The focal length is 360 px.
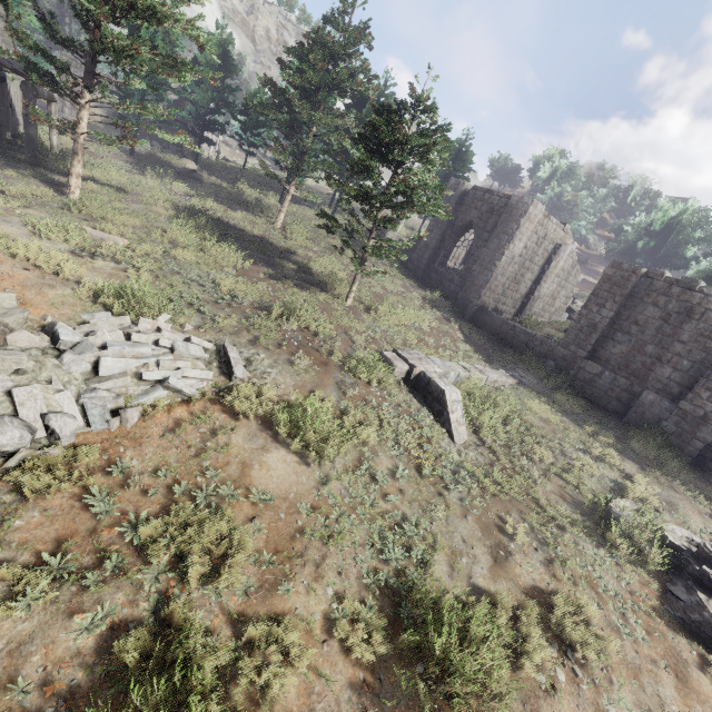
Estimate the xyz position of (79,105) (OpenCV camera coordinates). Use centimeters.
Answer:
(-939, -852, 1209)

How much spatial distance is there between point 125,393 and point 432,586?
6.31m

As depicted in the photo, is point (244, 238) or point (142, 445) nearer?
point (142, 445)

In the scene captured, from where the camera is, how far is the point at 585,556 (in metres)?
7.63

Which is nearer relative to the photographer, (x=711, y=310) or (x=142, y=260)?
(x=142, y=260)

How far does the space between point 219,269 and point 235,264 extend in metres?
1.22

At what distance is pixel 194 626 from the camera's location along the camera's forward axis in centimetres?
414

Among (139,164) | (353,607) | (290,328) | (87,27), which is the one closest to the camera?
(353,607)

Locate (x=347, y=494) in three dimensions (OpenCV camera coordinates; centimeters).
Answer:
(-15, 257, 661)

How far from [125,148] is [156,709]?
34.0 m

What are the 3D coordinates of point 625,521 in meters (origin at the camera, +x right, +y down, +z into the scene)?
(6.38, 3.90, 8.41)

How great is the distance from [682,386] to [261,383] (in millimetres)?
15564

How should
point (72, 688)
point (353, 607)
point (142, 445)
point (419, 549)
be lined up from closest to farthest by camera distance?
point (72, 688) → point (353, 607) → point (142, 445) → point (419, 549)

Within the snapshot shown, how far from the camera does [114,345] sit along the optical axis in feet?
22.4

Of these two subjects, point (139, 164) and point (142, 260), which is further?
point (139, 164)

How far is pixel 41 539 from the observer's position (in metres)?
4.35

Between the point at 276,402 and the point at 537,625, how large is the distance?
618 cm

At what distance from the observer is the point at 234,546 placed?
4.96 metres

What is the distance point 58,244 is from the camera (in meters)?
9.78

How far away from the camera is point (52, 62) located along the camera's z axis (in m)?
10.8

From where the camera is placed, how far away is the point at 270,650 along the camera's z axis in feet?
13.8

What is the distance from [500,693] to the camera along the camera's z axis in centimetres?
494

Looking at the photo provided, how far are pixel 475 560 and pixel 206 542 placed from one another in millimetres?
4879
